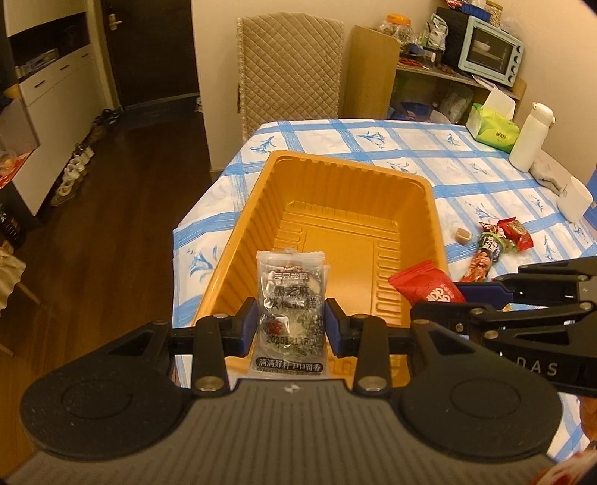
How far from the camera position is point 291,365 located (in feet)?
0.441

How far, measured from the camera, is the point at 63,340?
86.6 cm

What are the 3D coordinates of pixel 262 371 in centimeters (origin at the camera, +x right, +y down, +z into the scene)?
(-1.5, 7.1, 13.4)

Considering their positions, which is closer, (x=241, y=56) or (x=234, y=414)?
(x=234, y=414)

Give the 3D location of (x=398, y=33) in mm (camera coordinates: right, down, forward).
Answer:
(457, -865, 889)

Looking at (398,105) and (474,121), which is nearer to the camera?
(474,121)

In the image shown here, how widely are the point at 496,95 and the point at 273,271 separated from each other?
2.397 feet

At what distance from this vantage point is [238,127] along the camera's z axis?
132.5cm

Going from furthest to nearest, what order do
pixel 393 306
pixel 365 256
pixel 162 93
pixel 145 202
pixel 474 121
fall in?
pixel 162 93
pixel 145 202
pixel 474 121
pixel 365 256
pixel 393 306

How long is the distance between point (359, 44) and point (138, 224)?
4.641ft

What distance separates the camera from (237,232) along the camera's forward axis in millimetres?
258

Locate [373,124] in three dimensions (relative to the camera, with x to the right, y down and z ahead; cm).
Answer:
(18.0, -24.6, 55.7)

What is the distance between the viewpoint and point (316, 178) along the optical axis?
0.352m

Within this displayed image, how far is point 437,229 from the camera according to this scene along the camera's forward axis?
271mm

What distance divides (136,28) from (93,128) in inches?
42.23

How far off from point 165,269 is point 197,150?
0.960 metres

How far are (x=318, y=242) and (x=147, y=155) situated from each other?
186.9cm

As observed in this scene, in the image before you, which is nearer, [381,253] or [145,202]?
[381,253]

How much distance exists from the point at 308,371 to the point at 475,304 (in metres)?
0.098

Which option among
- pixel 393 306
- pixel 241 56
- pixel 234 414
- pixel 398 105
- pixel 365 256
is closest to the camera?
pixel 234 414

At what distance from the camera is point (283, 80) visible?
3.240 ft

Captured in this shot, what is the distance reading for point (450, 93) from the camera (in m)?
1.162

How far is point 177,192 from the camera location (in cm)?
148.7
